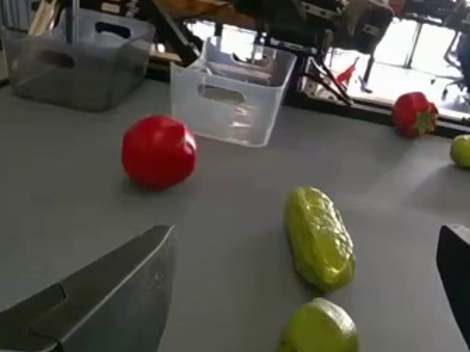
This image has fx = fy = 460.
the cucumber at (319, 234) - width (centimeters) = 4.7
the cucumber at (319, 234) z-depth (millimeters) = 351
